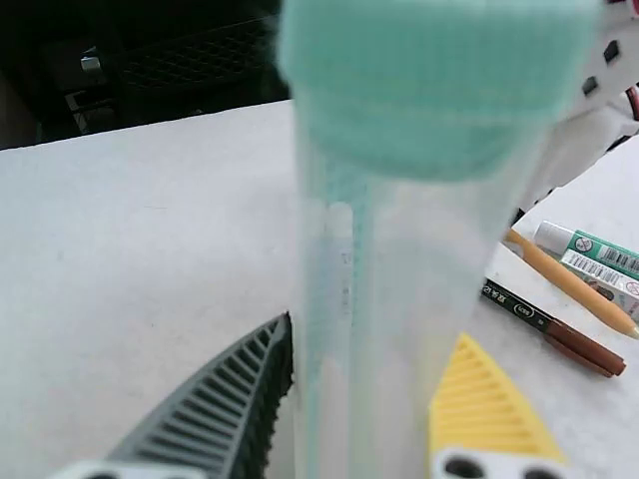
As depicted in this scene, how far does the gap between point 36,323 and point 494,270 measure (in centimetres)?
29.6

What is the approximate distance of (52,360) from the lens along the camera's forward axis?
268 millimetres

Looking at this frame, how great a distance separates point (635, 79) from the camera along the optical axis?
16.9cm

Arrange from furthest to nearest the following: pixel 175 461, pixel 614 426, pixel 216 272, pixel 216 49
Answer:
1. pixel 216 49
2. pixel 216 272
3. pixel 614 426
4. pixel 175 461

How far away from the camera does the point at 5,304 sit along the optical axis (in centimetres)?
30.1

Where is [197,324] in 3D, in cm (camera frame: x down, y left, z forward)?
(5.1, 7.5, 27.8)

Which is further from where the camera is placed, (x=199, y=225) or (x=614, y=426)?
(x=199, y=225)

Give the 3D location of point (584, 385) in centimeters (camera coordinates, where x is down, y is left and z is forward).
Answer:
(7.4, -13.8, 23.5)

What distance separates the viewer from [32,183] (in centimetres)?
39.4

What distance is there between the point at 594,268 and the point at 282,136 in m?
0.273

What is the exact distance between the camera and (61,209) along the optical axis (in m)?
0.367

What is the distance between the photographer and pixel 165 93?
75.1cm

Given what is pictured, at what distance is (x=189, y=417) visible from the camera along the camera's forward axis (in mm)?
91

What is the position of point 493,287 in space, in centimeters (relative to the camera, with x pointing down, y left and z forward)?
(2.8, -10.8, 28.0)

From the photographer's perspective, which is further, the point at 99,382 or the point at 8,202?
the point at 8,202

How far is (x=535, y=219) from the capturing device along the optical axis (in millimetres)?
324

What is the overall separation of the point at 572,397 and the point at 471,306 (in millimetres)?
69

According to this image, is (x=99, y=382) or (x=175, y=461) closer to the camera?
(x=175, y=461)

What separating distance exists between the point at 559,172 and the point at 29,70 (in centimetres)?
149.1

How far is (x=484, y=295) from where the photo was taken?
0.926ft

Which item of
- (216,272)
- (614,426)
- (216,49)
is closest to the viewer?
(614,426)

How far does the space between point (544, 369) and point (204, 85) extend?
0.654 meters

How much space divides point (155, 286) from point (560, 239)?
27.3 cm
